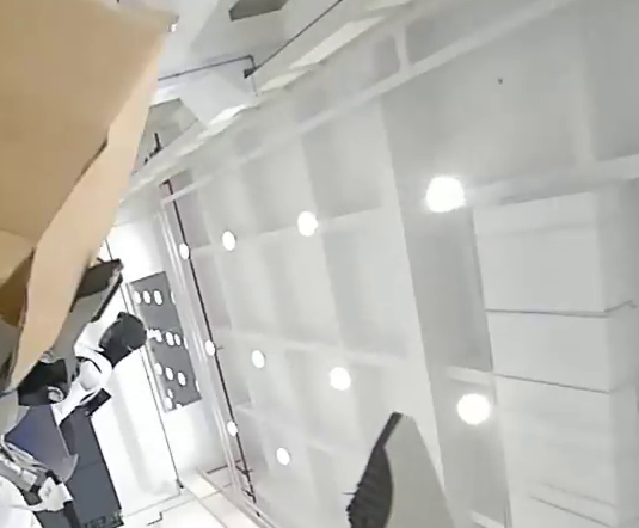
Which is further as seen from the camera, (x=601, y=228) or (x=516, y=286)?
(x=516, y=286)

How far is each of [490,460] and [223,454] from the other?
149.48 inches

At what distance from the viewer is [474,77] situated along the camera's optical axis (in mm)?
6773

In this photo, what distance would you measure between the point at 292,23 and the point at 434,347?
13.688ft

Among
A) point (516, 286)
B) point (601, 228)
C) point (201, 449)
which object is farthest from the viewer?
point (201, 449)

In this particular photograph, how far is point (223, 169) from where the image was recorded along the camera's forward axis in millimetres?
9166

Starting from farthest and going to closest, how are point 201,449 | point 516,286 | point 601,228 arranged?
point 201,449 > point 516,286 > point 601,228

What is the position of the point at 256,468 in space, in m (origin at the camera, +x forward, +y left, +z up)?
(8.543, 0.836, -3.060)

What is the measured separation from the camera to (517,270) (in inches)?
257.13

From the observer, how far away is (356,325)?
7.32 metres

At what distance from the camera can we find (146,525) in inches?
288.18

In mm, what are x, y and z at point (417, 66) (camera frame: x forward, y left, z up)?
(7126, -939, 1998)

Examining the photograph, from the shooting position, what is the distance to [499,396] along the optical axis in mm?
6489

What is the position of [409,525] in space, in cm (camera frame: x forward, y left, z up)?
(10.1, -1.7, -4.5)

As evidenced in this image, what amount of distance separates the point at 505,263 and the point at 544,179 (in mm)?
821

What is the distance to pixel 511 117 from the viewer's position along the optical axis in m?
6.52

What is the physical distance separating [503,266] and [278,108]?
3647mm

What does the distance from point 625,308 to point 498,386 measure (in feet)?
4.37

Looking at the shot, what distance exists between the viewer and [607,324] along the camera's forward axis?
588.6 centimetres

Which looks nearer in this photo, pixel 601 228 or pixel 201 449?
pixel 601 228

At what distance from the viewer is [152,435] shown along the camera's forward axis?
26.211ft

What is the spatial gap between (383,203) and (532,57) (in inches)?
73.02

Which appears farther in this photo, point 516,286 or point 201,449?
point 201,449
